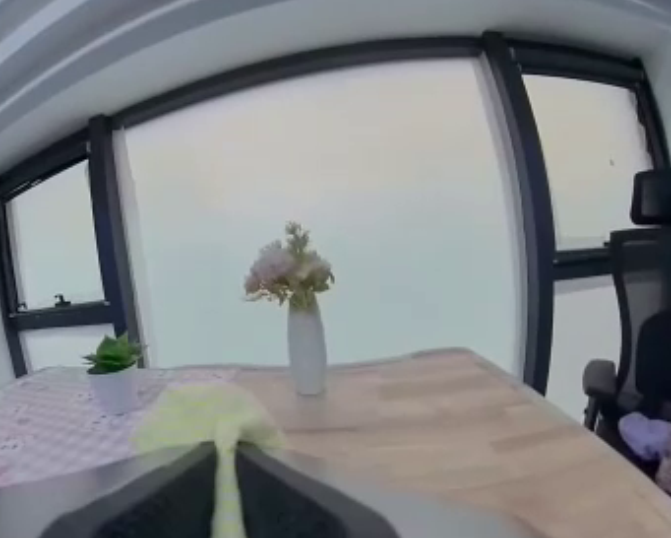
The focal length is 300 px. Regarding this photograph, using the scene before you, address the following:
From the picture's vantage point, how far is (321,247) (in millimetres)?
1154

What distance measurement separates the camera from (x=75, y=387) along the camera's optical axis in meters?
0.546

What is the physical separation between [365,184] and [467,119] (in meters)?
0.498

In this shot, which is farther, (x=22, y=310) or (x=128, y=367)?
(x=22, y=310)

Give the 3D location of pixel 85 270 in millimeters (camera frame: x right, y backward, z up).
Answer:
(-1195, -1102, 16)

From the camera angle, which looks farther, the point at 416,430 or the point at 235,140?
the point at 235,140

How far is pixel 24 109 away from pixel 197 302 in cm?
117.2

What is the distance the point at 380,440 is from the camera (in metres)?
0.407

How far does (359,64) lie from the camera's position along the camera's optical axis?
111.9cm

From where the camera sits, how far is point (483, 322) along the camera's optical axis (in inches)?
46.19

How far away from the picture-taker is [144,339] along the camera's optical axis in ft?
3.749

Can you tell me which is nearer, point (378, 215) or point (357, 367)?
point (357, 367)

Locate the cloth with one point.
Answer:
(205, 422)

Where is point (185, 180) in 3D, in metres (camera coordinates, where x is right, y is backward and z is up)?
(-0.606, -1.126, 0.393)

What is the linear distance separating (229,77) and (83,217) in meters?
0.950

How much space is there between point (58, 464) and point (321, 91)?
138.1 cm

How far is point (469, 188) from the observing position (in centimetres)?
116.3

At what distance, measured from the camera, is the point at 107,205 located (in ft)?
3.290
